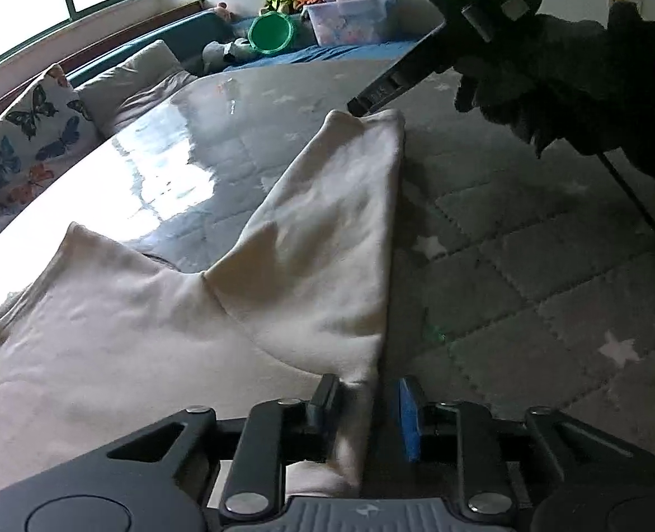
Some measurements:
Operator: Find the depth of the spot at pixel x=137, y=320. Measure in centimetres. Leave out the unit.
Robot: 24.7
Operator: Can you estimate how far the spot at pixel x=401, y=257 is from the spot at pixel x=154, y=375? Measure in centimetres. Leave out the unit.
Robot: 15.7
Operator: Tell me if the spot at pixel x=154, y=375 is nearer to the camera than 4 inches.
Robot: No.
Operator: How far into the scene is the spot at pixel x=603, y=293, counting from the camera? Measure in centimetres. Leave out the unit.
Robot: 18.8
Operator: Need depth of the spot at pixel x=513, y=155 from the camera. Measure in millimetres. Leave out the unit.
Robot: 303
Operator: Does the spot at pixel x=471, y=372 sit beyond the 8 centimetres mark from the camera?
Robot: Yes.
